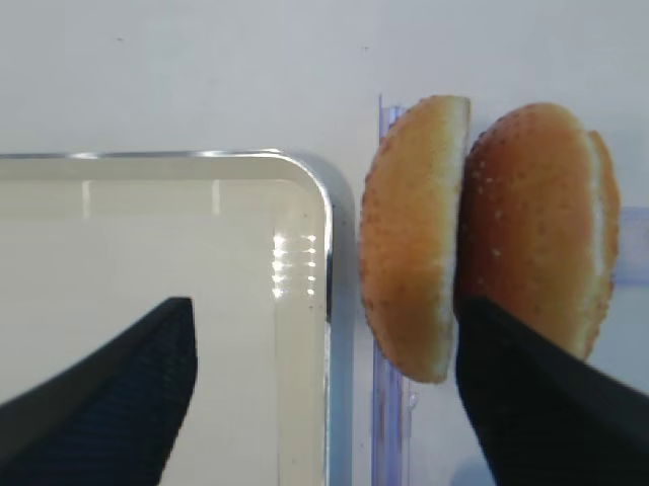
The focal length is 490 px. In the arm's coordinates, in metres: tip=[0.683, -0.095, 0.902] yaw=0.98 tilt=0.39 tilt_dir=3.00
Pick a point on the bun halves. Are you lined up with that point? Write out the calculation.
Bun halves: pixel (485, 234)
Going straight down, the gripper lands at: (366, 274)
Error right in the picture ≈ 0.043 m
Error up in the picture ≈ 0.023 m
Picture right, in the arm's axes = (cos(yaw), sin(yaw)) = (cos(0.98), sin(0.98)) = (0.557, 0.830)
Picture up, in the arm's axes = (-sin(yaw), cos(yaw)) = (-0.830, 0.557)
Move = error right × picture right + error up × picture up = 0.043 × (0.557, 0.830) + 0.023 × (-0.830, 0.557) = (0.005, 0.049) m
Goal = tip + move = (0.683, -0.095) + (0.005, 0.049) = (0.688, -0.046) m
Length of the move = √(0.005² + 0.049²) = 0.049 m
Lined up (within 0.02 m)? 0.049 ≥ 0.02, so no
